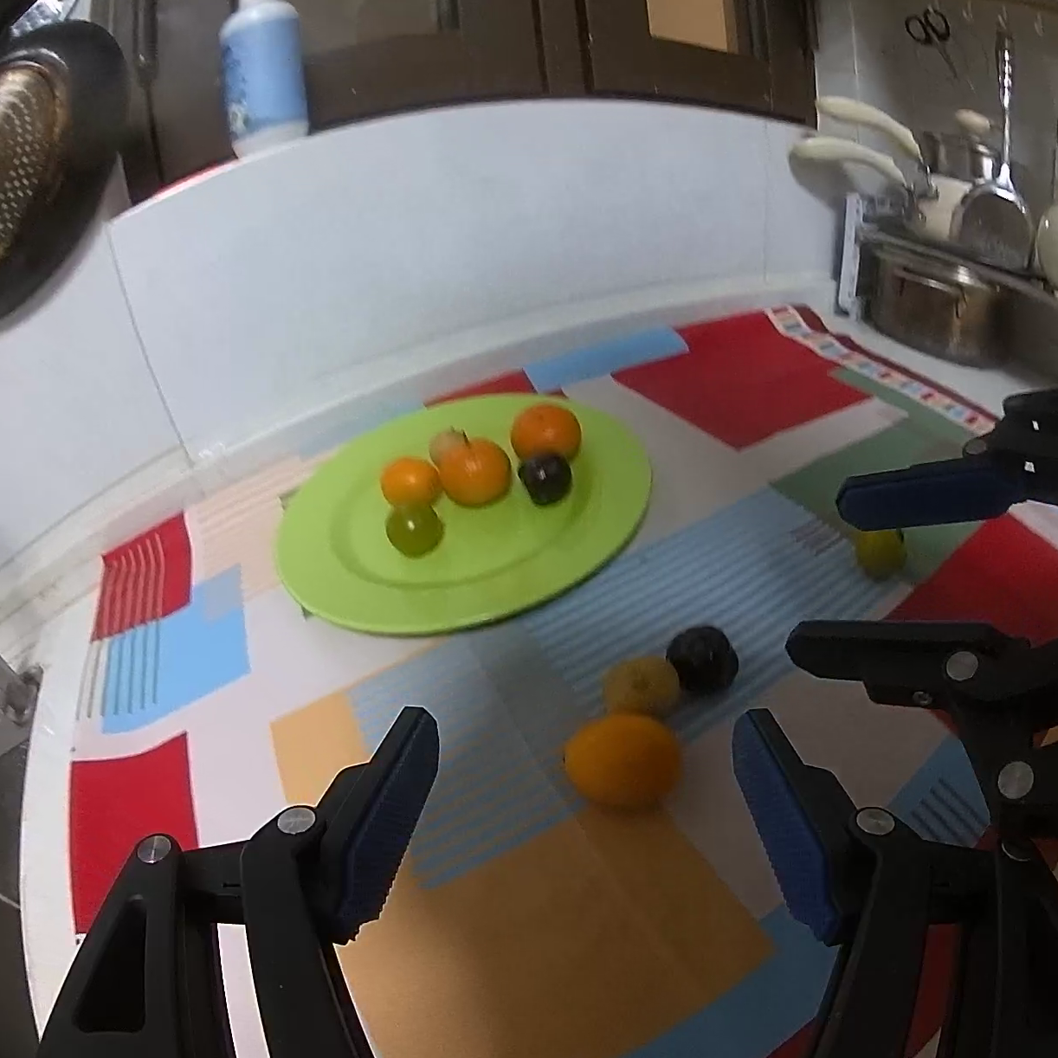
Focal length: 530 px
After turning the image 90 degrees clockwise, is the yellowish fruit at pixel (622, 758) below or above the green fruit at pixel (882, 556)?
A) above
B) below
A) above
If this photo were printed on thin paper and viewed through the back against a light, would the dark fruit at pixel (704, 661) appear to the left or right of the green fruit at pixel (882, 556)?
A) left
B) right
B) right
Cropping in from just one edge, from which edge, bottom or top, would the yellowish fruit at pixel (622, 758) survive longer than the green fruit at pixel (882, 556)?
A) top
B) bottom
A) top
